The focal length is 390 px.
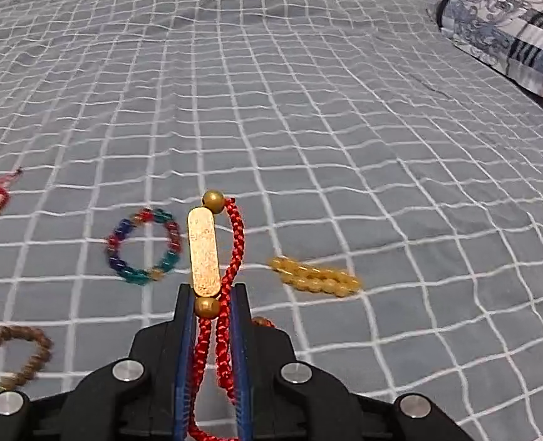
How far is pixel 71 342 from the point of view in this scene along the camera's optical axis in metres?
0.210

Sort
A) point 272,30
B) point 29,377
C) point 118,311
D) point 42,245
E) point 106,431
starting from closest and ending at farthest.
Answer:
1. point 106,431
2. point 29,377
3. point 118,311
4. point 42,245
5. point 272,30

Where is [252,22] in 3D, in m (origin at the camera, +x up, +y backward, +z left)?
(0.408, -0.728, 0.029)

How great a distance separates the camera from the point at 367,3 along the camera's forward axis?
2.705 ft

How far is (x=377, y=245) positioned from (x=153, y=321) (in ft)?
0.566

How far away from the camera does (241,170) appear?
34.8 cm

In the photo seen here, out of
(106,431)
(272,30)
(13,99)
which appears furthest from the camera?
(272,30)

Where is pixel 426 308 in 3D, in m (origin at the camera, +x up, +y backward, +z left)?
(-0.063, -0.257, -0.113)

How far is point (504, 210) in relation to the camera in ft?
1.043

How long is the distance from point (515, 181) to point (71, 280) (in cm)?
42.8

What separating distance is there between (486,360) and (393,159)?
219 millimetres

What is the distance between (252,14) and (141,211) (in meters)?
0.624

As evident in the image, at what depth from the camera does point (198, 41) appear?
2.120 ft

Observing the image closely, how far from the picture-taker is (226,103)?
1.526 feet

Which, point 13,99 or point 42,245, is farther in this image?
point 13,99

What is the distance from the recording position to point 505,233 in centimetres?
29.9

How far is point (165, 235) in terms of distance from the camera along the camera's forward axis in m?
0.286

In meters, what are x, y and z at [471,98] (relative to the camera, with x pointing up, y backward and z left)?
(0.189, -0.545, -0.330)

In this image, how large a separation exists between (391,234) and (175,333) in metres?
0.241

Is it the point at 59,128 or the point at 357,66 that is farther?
the point at 357,66

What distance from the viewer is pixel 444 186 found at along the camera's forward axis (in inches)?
13.48

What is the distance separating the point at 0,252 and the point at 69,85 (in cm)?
34.5

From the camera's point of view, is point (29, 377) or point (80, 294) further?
point (80, 294)
